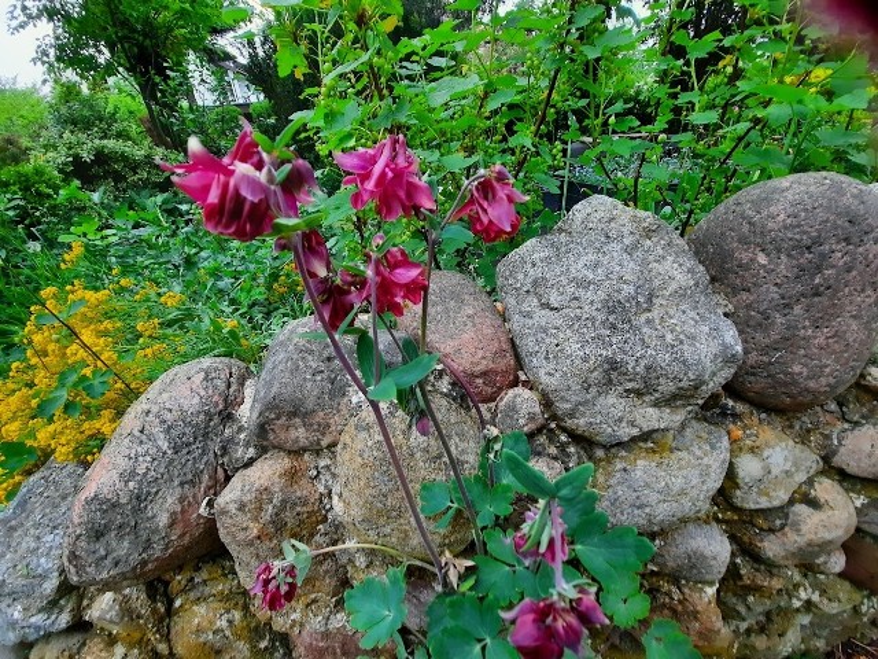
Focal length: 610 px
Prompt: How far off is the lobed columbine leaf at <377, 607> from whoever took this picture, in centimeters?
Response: 39.4cm

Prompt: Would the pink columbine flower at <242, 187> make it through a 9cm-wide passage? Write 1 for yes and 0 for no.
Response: 1

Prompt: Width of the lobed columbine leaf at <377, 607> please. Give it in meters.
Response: 0.041m

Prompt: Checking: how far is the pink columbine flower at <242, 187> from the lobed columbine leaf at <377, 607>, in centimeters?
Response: 28.3cm

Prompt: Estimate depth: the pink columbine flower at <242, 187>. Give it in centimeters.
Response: 24.5cm

